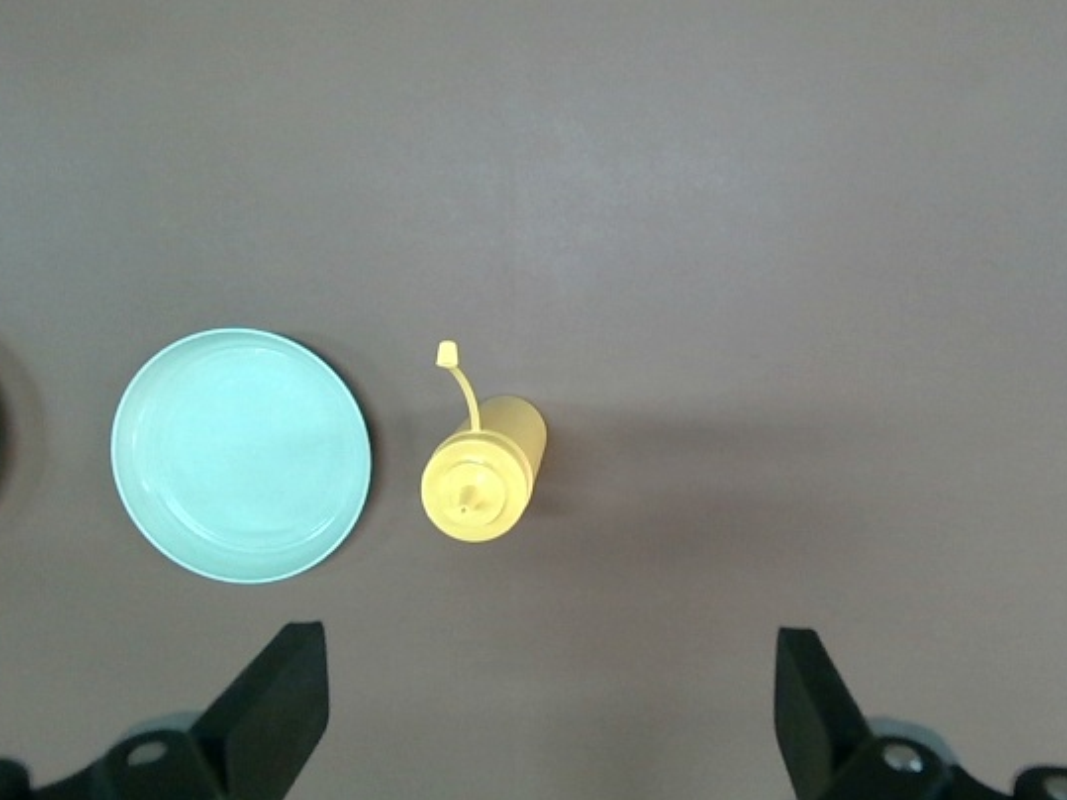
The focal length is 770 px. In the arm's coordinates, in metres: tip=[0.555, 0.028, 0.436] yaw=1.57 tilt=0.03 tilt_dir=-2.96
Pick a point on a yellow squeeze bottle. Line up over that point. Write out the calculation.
Yellow squeeze bottle: at (478, 478)
Going straight down, the gripper lands at: (593, 398)
Error right in the picture ≈ -0.063 m
Error up in the picture ≈ -0.023 m
Picture right, in the arm's axes = (cos(yaw), sin(yaw)) = (cos(1.57), sin(1.57)) = (0.001, 1.000)
Picture up, in the arm's axes = (-sin(yaw), cos(yaw)) = (-1.000, 0.001)
Move = error right · picture right + error up · picture up = -0.063 · (0.001, 1.000) + (-0.023) · (-1.000, 0.001) = (0.023, -0.063) m
Target = tip + move = (0.555, 0.028) + (0.023, -0.063) = (0.578, -0.035) m
Distance to move = √(0.023² + (-0.063)²) = 0.067 m
Already lined up (within 0.02 m)? 0.067 ≥ 0.02, so no
